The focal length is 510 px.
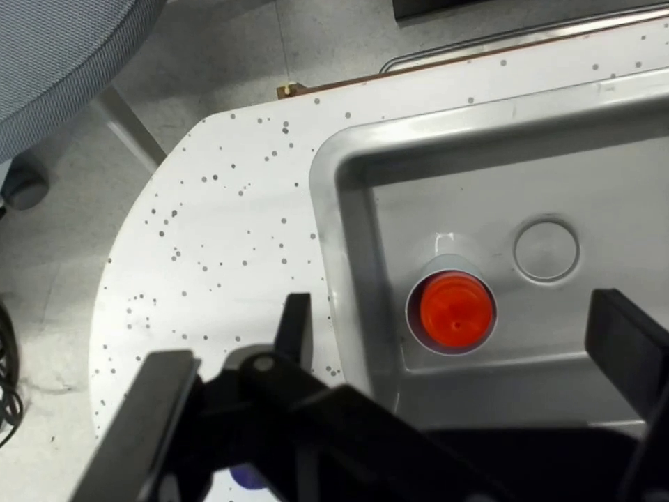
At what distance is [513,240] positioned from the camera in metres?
0.32

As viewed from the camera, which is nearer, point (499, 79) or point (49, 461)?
point (499, 79)

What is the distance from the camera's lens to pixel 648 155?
0.29 meters

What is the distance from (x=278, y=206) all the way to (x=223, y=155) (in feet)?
0.14

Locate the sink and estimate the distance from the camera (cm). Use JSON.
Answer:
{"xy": [329, 201], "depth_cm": 27.4}

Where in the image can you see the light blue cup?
[451, 263]

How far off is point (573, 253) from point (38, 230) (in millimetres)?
1039

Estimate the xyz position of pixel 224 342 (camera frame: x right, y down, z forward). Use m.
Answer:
(-0.064, 0.054, 0.305)

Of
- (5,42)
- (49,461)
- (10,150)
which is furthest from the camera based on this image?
(49,461)

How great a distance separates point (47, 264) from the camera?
105.8 centimetres

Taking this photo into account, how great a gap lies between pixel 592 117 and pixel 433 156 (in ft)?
0.33

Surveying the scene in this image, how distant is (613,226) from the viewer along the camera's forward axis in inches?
11.89

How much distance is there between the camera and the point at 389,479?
74mm

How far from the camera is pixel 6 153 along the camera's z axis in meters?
0.47

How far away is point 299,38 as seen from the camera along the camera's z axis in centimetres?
84.2

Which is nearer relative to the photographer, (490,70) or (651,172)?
(490,70)

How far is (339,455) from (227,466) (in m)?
0.04

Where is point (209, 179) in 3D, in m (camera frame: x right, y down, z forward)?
(-0.069, -0.040, 0.290)

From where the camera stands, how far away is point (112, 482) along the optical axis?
0.269 feet
